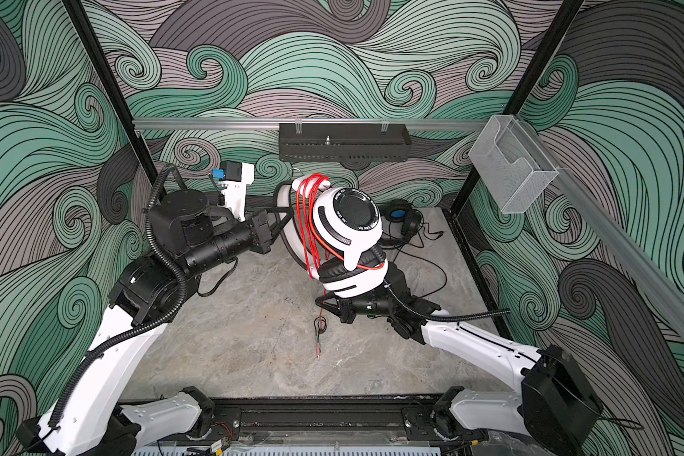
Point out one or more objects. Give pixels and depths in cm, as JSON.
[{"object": "black headphone cable", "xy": [441, 233], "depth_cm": 117.3}, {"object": "black base rail", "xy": [416, 417], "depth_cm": 74.8}, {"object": "black perforated metal tray", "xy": [374, 143], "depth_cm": 99.2}]
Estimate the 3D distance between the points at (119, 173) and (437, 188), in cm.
116.9
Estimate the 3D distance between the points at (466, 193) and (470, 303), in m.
0.462
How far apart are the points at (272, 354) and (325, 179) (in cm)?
61.3
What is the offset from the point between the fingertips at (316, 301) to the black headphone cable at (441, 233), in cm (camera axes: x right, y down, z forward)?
51.0, -17.7, 40.9
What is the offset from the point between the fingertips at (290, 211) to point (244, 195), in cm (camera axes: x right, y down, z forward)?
-6.9, -1.8, -7.6
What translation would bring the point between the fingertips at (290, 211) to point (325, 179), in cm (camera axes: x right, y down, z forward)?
5.3, -3.9, -9.8
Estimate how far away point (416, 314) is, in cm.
58.8
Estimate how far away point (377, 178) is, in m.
1.184
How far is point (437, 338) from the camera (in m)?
0.560
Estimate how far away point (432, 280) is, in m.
1.042
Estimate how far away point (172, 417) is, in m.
0.559
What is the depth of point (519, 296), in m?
0.935
